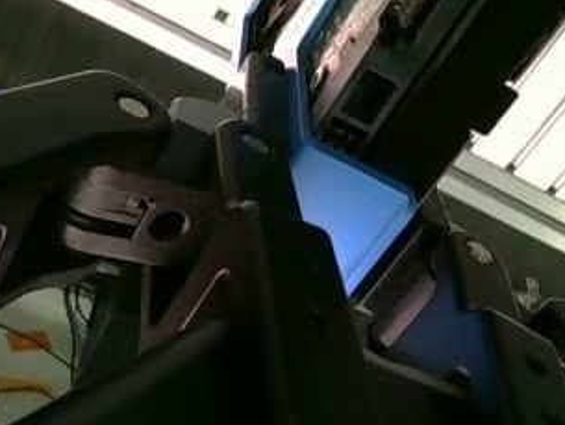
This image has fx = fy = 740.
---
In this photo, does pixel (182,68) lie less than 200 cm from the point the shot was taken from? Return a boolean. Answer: true
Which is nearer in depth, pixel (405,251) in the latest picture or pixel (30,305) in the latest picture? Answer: pixel (405,251) in the latest picture
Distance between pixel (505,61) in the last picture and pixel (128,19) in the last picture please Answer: around 38.4 cm
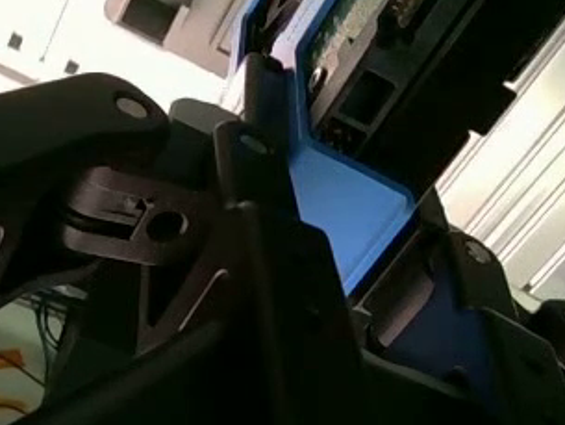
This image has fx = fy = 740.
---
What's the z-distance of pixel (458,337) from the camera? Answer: around 11.0 cm
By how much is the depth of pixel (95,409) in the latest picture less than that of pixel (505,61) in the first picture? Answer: 5.3 cm
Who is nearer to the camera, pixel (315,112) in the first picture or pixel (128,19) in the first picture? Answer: pixel (315,112) in the first picture
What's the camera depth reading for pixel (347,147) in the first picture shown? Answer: around 13.8 cm
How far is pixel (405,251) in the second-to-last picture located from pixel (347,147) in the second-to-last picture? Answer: around 2.2 cm
